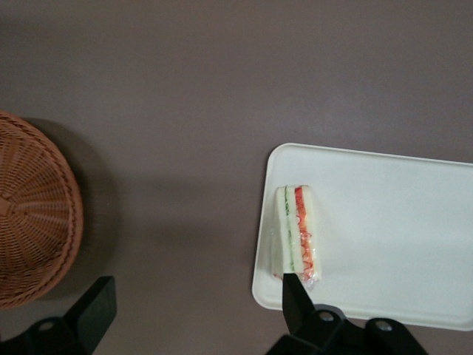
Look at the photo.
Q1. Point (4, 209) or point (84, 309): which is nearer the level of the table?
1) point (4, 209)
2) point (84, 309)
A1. 1)

